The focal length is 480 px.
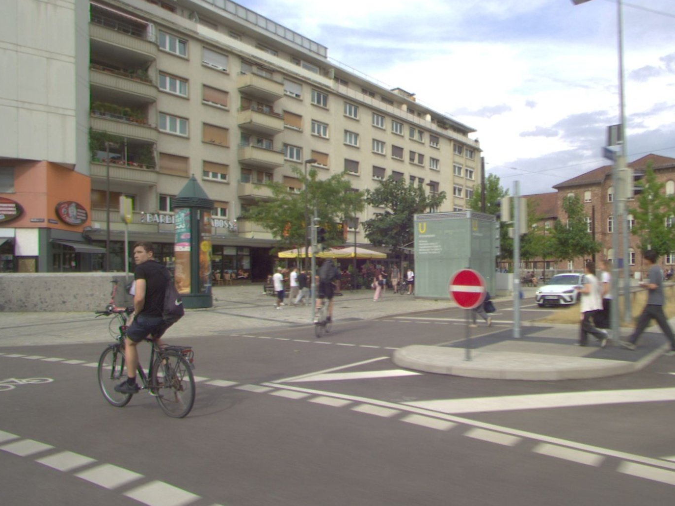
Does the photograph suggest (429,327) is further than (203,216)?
No

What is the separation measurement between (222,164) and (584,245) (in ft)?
106

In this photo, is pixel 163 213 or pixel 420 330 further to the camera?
pixel 163 213

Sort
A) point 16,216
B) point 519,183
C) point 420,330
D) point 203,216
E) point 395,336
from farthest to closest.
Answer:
point 16,216 > point 203,216 > point 420,330 > point 395,336 > point 519,183

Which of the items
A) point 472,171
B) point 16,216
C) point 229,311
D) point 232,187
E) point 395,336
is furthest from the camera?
point 472,171

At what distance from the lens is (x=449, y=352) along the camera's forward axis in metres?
8.24

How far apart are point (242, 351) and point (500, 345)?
538 centimetres

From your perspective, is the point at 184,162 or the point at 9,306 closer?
the point at 9,306

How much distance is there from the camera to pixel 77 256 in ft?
99.8

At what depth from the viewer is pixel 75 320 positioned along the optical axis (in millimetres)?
16884

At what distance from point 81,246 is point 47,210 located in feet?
7.69

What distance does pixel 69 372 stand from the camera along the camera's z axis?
27.5 ft

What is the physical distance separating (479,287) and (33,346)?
34.2 feet

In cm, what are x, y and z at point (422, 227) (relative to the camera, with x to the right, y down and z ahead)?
(458, -128, 2532)

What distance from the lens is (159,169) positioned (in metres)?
35.2

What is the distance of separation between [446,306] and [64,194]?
71.9 feet

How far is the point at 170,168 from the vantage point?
118ft

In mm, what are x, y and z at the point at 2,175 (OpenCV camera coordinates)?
(-17169, -3812, 27188)

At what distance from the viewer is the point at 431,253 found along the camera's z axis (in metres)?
24.9

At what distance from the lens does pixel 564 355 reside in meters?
8.31

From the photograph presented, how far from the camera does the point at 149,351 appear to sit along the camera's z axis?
544cm

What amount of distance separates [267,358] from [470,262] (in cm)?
1600

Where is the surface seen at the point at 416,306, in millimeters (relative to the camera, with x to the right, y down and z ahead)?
(3658, 2324, 21740)
